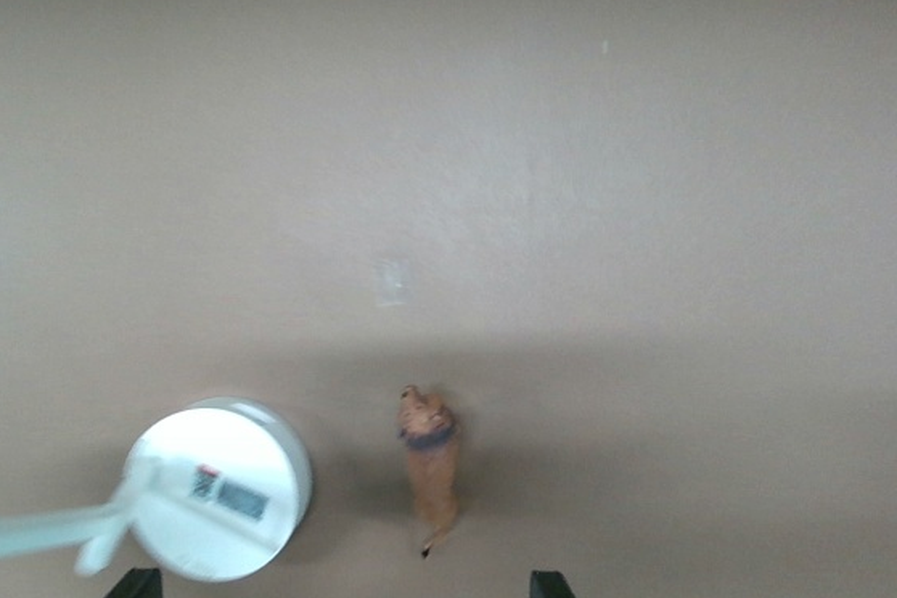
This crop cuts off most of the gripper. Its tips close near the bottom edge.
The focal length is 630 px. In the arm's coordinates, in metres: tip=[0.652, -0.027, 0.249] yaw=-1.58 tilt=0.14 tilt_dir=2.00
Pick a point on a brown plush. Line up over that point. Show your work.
Brown plush: pixel (431, 431)
Going straight down, the gripper lands at: (411, 413)
Error right in the picture ≈ 0.011 m
Error up in the picture ≈ -0.009 m
Picture right, in the arm's axes = (cos(yaw), sin(yaw)) = (cos(-1.58), sin(-1.58)) = (-0.009, -1.000)
Picture up, in the arm's axes = (-sin(yaw), cos(yaw)) = (1.000, -0.009)
Move = error right × picture right + error up × picture up = 0.011 × (-0.009, -1.000) + (-0.009) × (1.000, -0.009) = (-0.009, -0.011) m
Target = tip + move = (0.652, -0.027) + (-0.009, -0.011) = (0.643, -0.038) m
Distance to move = √((-0.009)² + (-0.011)²) = 0.014 m
Already lined up (within 0.02 m)? 0.014 < 0.02, so yes
